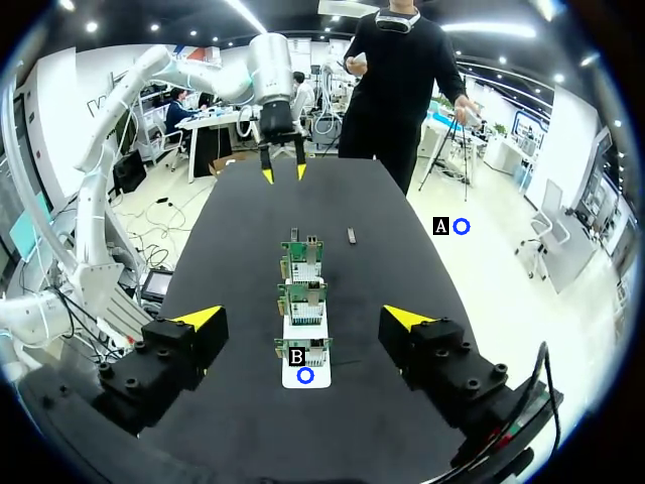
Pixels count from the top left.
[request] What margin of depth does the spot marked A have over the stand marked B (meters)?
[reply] 1.48
